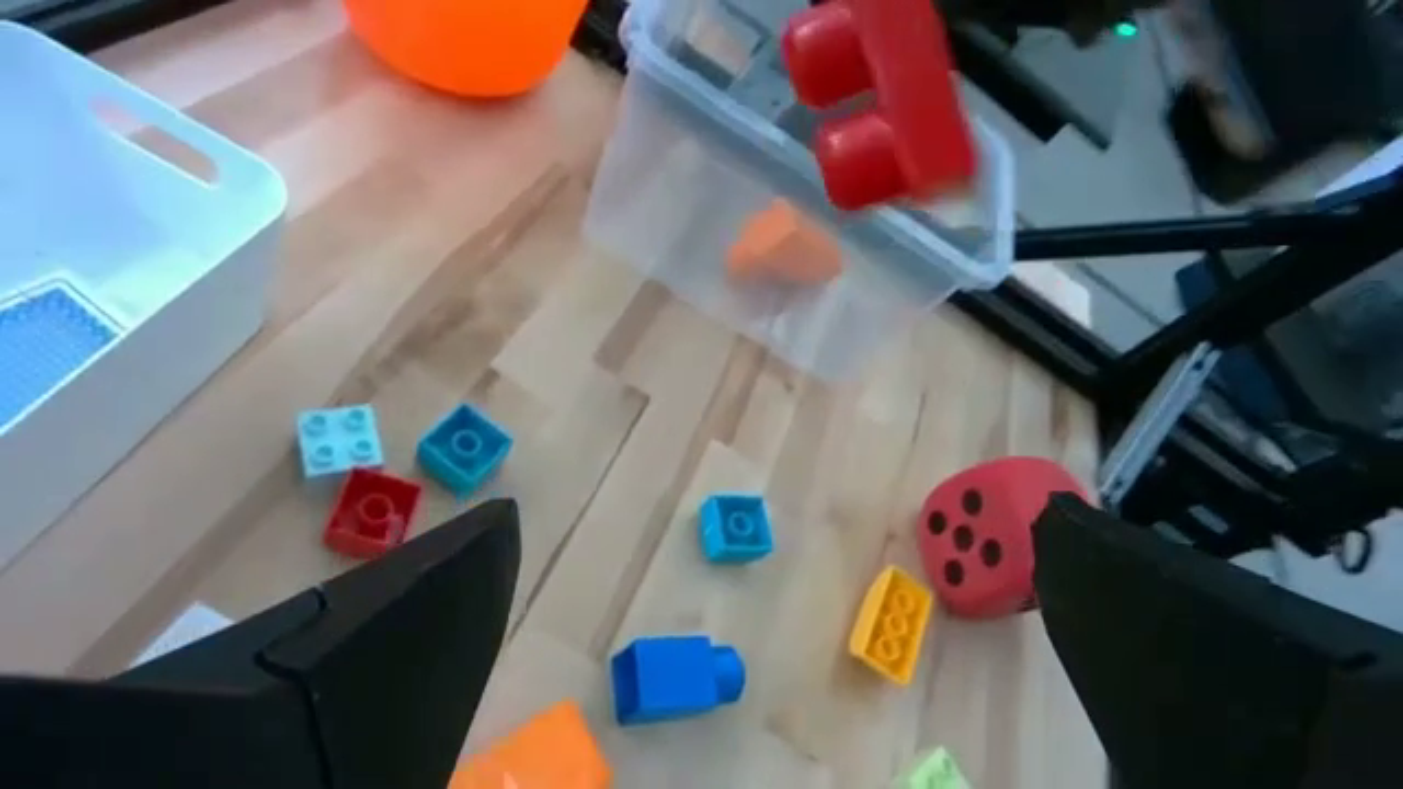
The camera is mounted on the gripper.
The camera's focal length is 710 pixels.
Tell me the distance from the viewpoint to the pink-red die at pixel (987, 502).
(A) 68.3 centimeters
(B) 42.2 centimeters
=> (B)
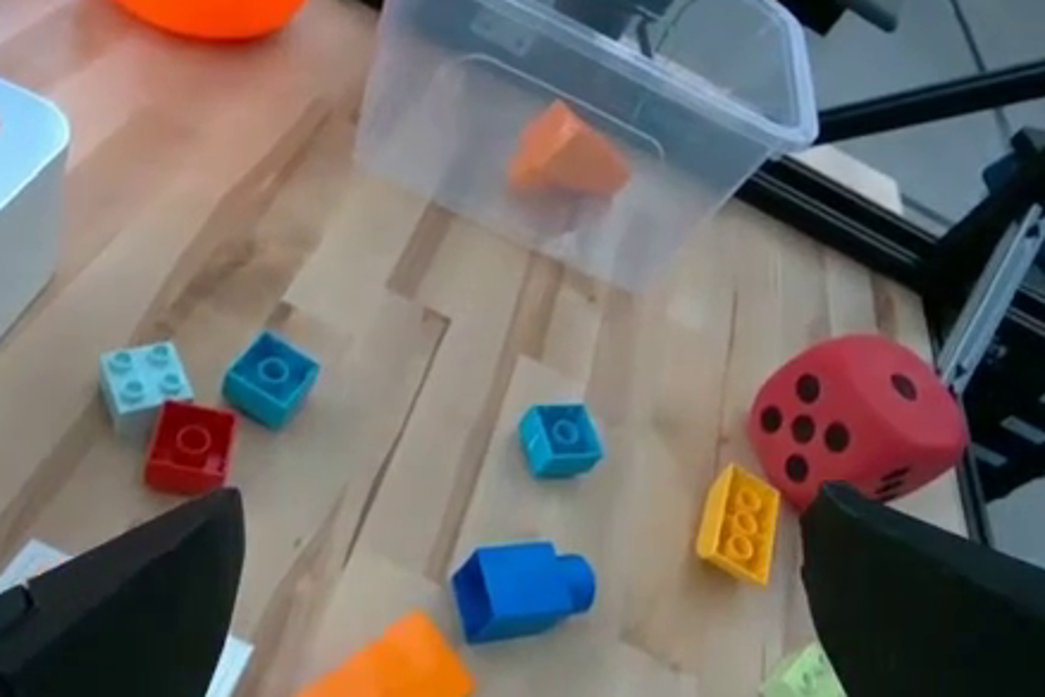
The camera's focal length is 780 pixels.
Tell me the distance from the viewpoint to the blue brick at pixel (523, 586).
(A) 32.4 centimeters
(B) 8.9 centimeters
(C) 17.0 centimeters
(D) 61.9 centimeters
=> (A)
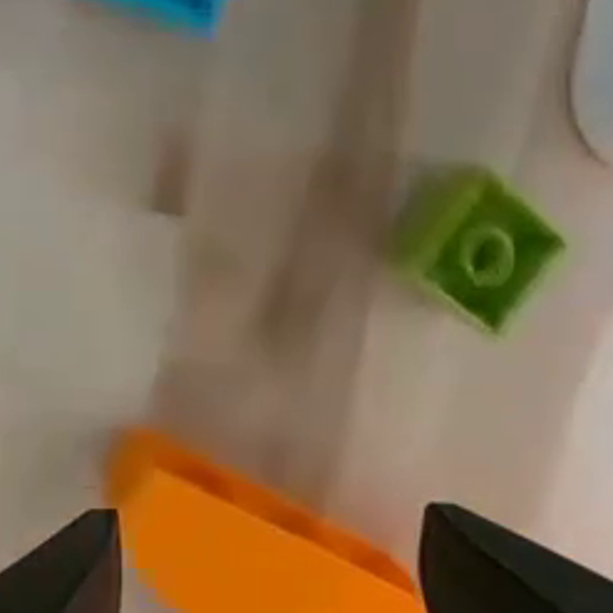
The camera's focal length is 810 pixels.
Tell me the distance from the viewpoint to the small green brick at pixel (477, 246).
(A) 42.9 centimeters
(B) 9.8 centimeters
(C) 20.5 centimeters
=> (C)
